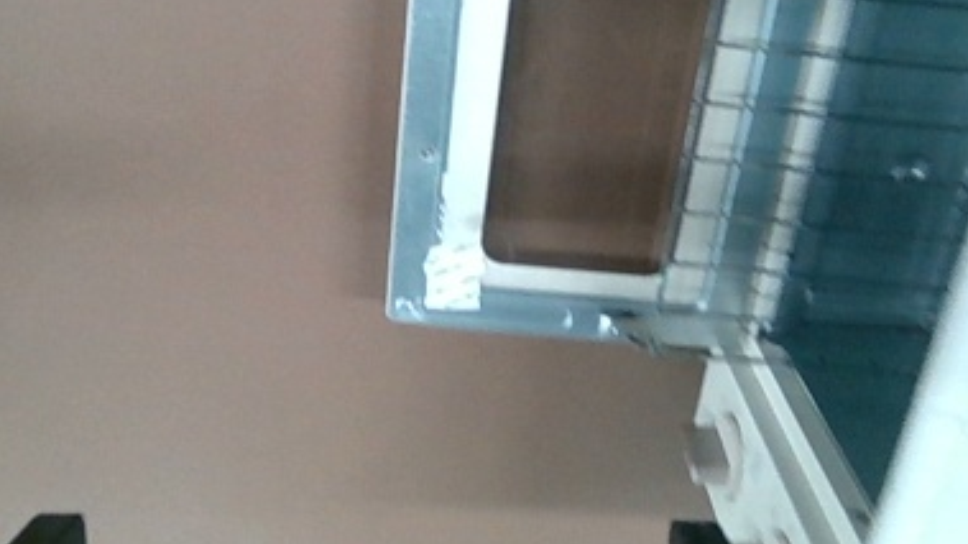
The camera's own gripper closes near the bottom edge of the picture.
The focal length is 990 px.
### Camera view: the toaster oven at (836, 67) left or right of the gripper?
Pretty sure it's right.

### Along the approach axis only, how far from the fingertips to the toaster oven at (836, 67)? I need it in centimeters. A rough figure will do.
26cm.

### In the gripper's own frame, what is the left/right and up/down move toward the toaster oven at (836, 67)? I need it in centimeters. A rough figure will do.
It's 16cm right and 7cm up.

